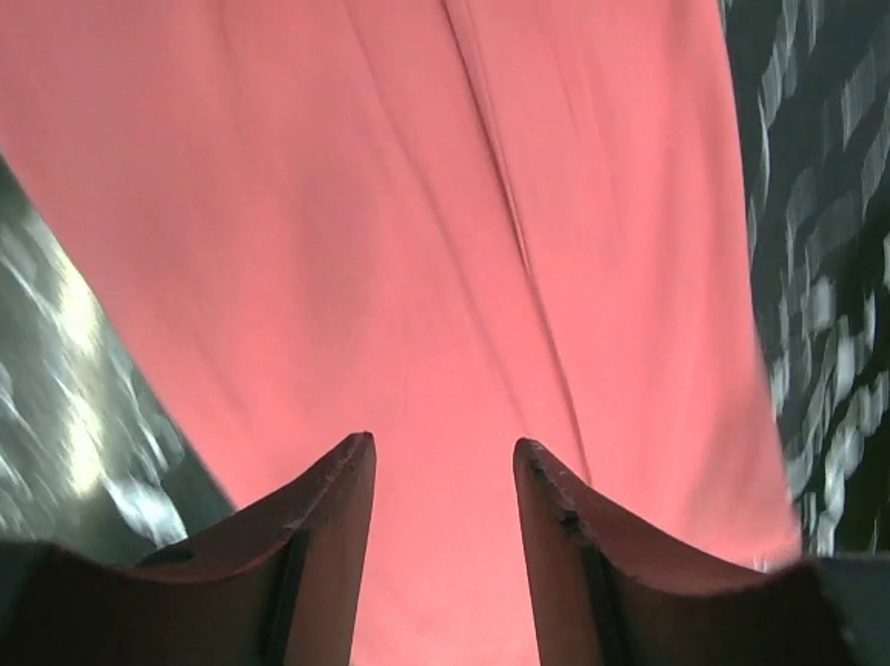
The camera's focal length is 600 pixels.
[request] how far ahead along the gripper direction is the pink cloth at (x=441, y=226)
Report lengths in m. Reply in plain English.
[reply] Close to 0.116 m.
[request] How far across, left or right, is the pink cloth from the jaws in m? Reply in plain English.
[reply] I'd say 0.003 m left.
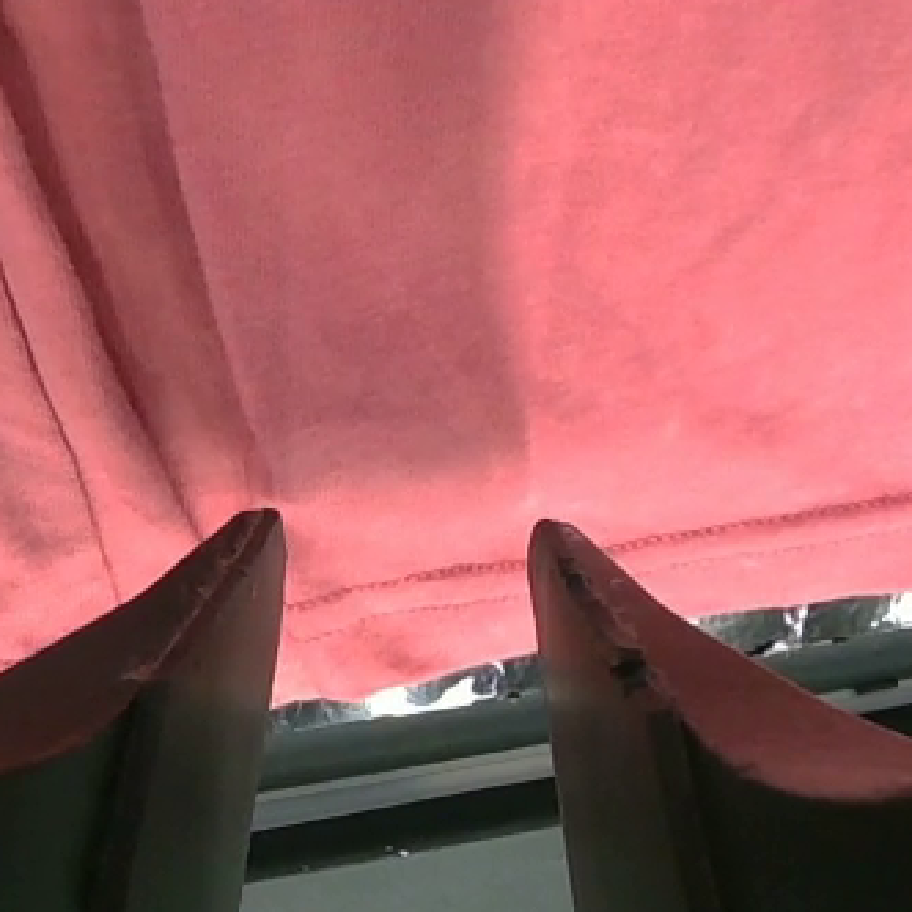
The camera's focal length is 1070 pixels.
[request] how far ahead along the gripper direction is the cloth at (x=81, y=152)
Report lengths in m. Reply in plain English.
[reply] Close to 0.022 m.
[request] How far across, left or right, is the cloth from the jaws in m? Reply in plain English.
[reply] I'd say 0.038 m left.
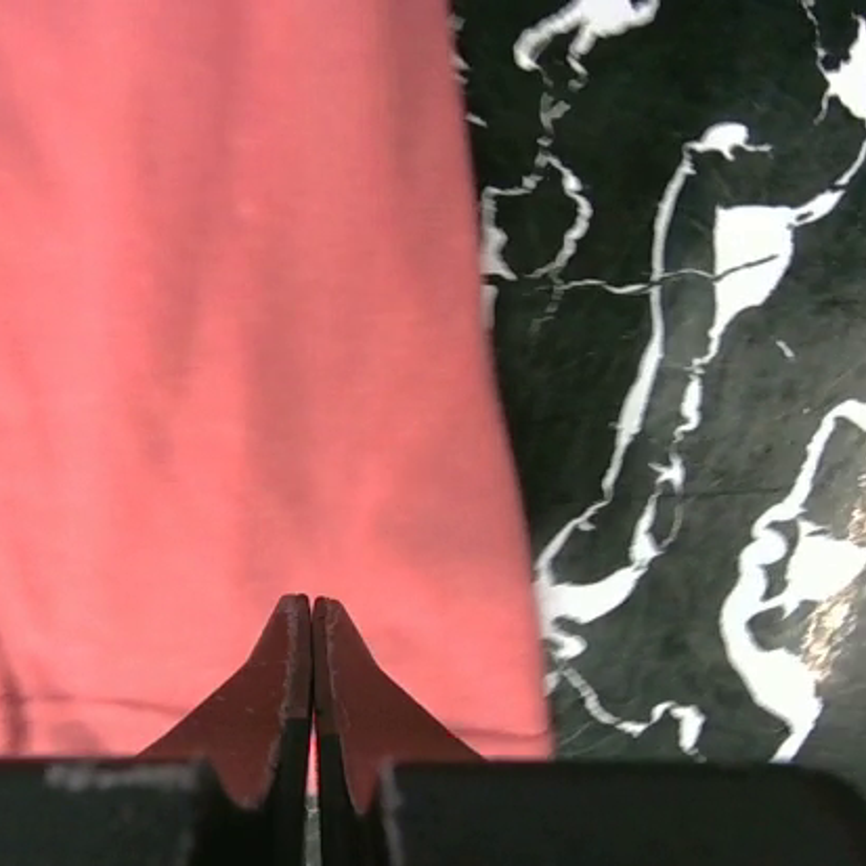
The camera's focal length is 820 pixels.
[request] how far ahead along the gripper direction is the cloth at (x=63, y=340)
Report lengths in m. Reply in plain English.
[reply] Close to 0.058 m.
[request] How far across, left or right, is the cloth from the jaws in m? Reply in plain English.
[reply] I'd say 0.052 m left.
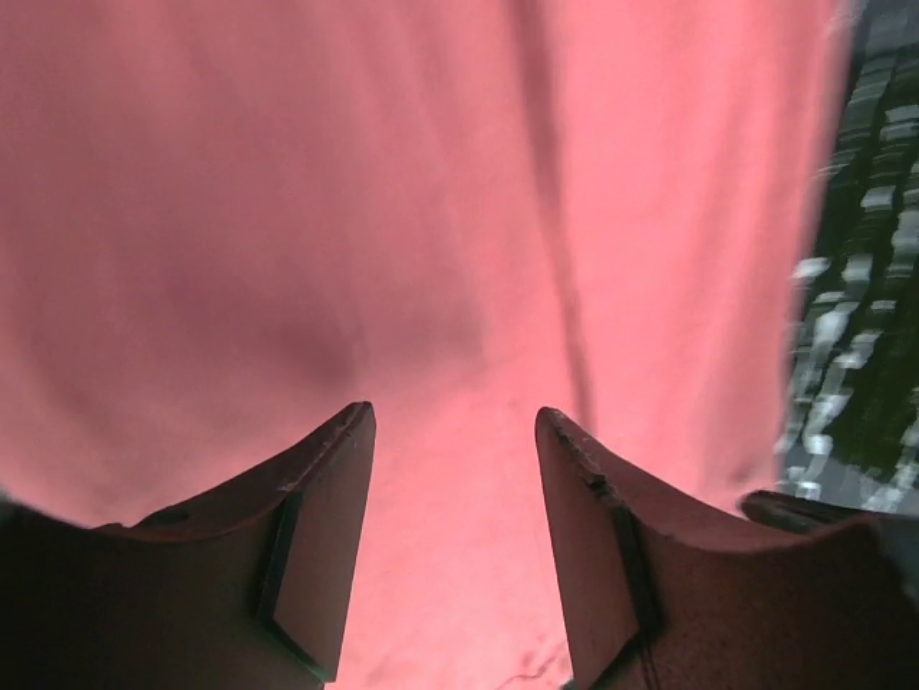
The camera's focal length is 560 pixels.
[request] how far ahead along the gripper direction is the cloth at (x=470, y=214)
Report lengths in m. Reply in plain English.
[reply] Close to 0.049 m.
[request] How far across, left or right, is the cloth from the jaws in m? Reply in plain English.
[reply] I'd say 0.004 m right.
